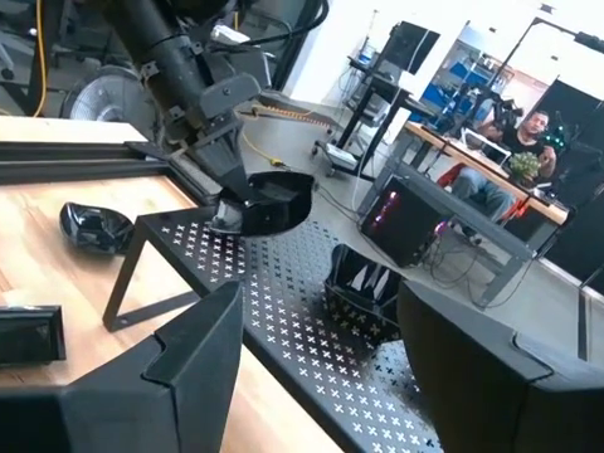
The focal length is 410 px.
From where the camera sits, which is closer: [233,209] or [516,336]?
[516,336]

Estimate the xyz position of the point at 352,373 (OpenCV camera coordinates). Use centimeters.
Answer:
(3.7, 10.7, 29.8)

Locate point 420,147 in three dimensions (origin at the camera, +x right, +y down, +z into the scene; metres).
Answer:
(0.990, -0.658, 3.440)

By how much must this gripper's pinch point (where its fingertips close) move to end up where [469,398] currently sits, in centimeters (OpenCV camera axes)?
(2.3, 1.2, -3.6)

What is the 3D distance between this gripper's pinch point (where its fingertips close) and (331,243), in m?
0.34

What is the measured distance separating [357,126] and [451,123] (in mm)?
1031

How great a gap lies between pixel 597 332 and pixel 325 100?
370.0 centimetres

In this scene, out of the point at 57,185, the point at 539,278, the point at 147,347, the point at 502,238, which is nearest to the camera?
the point at 147,347

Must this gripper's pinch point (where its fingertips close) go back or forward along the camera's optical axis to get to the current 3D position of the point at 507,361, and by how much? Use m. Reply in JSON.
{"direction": "back", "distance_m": 0.045}

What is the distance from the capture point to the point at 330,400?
0.870 feet

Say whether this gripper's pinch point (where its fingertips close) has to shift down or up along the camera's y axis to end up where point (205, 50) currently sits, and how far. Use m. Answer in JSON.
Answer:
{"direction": "up", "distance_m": 0.179}

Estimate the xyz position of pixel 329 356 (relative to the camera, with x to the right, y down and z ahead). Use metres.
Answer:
(0.020, 0.096, 0.301)

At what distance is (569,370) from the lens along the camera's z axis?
6.2cm

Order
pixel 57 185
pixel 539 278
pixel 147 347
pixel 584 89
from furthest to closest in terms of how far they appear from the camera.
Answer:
pixel 539 278, pixel 584 89, pixel 57 185, pixel 147 347

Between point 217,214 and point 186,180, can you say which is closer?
point 217,214

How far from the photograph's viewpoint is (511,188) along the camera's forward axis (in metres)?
2.77

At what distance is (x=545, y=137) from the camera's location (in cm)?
304.4

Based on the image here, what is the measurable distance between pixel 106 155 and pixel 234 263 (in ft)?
1.35

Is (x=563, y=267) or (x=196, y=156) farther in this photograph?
(x=563, y=267)

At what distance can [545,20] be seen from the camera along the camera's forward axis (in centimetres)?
333.9

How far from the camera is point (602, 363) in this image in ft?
10.17

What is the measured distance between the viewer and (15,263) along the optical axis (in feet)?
1.33

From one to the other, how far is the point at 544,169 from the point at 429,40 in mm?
1318

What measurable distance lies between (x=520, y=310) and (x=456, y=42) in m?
2.94

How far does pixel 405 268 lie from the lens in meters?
2.90

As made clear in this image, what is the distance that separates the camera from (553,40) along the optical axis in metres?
3.54

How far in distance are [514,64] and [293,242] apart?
410.9 cm
